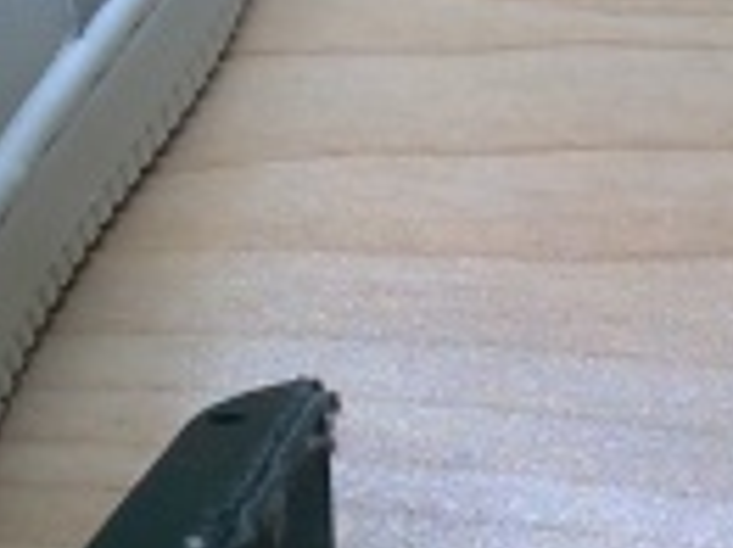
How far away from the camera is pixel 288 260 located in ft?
0.440

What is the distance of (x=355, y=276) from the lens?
13.2 centimetres

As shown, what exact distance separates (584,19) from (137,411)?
0.071 meters

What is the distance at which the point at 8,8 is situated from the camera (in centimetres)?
12.3

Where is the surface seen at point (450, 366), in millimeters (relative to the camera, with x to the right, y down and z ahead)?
(9, 9, 124)

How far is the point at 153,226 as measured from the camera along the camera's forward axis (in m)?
0.139

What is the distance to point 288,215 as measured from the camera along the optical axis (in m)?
0.138

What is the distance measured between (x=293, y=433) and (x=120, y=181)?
0.060 metres

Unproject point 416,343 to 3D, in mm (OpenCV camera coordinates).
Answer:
(6, 7, 126)

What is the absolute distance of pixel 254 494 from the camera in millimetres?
78

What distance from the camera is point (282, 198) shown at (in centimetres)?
13.9

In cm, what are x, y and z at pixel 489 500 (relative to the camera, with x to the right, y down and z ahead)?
(1.2, 2.2, 11.5)

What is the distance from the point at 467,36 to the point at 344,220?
30mm

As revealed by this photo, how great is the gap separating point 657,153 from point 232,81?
50mm

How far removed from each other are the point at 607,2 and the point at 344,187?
0.041 meters

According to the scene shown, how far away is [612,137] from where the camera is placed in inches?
5.46

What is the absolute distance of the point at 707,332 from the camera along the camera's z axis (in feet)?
0.401

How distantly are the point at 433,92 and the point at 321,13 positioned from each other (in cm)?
1.9
